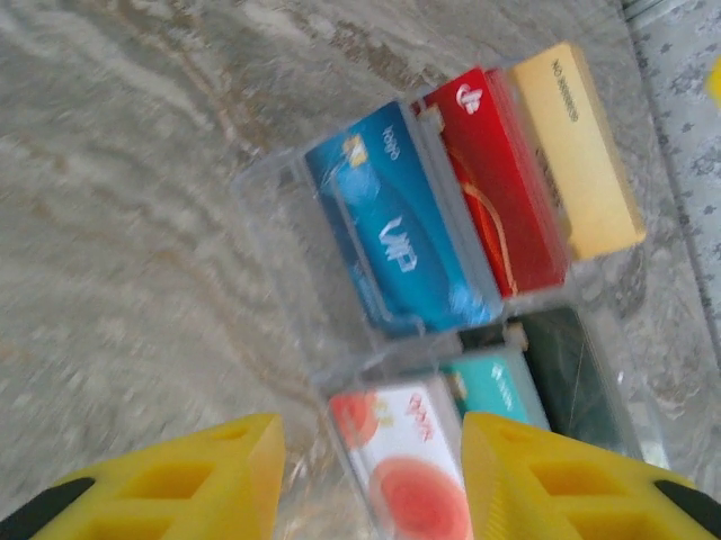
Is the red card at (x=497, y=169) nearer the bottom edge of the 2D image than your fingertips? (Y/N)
N
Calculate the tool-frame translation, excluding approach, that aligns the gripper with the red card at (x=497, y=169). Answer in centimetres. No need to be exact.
Right: 5 centimetres, then up: 3 centimetres
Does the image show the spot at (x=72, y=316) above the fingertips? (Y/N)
Y
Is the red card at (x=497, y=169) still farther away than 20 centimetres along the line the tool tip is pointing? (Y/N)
N
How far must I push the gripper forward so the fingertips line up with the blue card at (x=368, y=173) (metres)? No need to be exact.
0.11 metres
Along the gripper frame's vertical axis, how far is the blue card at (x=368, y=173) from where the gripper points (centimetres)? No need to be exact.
Up: 3 centimetres
